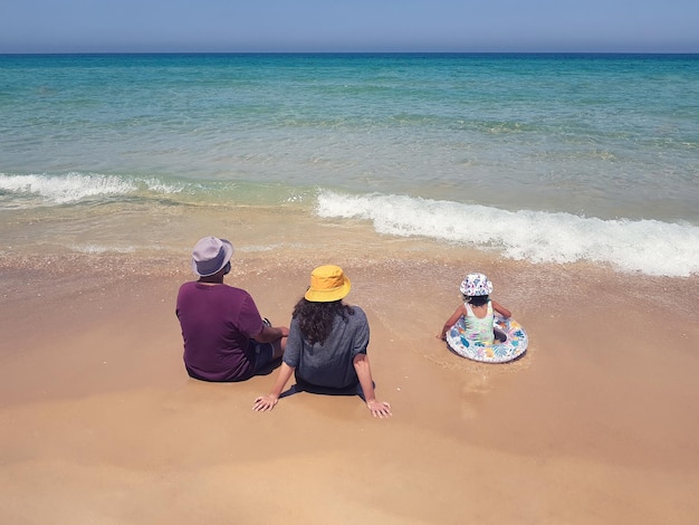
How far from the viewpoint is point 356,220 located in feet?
25.9

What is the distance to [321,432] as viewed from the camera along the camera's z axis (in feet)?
11.2

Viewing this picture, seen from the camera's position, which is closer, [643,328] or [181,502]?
[181,502]

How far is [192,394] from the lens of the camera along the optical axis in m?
3.77

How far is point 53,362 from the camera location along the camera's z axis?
416 centimetres

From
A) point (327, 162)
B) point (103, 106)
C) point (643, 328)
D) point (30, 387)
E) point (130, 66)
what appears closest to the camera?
point (30, 387)

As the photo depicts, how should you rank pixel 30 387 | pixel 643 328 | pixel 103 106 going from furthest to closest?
pixel 103 106
pixel 643 328
pixel 30 387

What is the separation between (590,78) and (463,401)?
3102cm

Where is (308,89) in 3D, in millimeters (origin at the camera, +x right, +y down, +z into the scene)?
(-1929, -8165, 24922)

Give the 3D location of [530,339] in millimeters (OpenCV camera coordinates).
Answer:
(1590, 670, 4613)

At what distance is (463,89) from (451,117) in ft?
27.6

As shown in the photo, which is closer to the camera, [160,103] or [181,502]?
[181,502]

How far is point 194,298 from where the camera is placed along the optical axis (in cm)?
364

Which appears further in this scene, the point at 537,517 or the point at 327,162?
the point at 327,162

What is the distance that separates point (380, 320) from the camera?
16.2ft

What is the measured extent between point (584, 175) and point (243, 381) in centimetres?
830

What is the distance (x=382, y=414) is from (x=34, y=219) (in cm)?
687

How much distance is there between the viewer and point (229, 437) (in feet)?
11.0

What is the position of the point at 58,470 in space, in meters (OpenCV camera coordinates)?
(-1.71, 1.22, 3.09)

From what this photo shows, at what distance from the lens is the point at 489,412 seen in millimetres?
3639

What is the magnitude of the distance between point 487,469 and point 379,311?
2205 millimetres

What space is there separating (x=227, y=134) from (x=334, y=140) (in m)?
3.02

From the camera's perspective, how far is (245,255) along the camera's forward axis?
21.4ft
